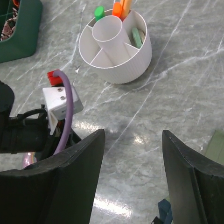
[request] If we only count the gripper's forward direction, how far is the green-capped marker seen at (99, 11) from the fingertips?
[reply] The green-capped marker seen at (99, 11): 0.299 m.
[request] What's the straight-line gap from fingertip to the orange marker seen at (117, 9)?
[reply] 0.306 m away.
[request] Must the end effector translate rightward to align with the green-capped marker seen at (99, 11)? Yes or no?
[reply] No.
